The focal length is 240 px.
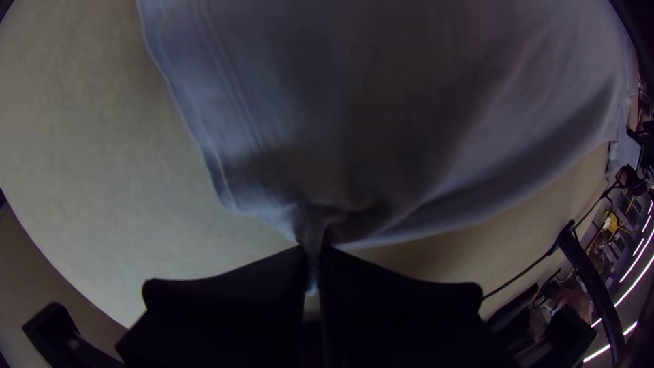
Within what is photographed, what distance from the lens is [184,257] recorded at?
0.374 ft

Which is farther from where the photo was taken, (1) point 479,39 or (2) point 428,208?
(2) point 428,208

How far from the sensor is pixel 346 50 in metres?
0.066

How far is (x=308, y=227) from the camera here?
10.3cm

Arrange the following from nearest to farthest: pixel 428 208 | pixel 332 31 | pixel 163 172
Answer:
pixel 332 31, pixel 163 172, pixel 428 208

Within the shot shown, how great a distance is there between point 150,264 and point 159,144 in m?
0.086

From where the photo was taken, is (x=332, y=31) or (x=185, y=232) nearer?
(x=332, y=31)

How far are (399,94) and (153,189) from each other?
109 mm

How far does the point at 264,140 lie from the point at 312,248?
0.049 metres

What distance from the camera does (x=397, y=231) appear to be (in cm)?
11.7

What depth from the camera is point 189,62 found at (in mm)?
62

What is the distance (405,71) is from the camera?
0.236ft

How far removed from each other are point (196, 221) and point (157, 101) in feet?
0.189

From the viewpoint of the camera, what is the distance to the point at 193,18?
5.3 centimetres

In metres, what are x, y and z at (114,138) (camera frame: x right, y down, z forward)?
(-0.085, -0.021, 0.073)

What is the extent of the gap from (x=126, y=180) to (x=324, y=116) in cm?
9.3

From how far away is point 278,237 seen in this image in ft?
0.358

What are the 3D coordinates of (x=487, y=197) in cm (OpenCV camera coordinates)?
(10.4, 0.7, 11.1)

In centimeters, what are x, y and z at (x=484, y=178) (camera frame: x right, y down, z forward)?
(9.5, -0.4, 10.5)

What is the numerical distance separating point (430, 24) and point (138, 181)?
5.31 inches

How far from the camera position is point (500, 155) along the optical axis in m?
0.096

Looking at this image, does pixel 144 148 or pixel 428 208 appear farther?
pixel 428 208

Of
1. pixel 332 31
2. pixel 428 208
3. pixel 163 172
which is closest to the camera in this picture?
pixel 332 31
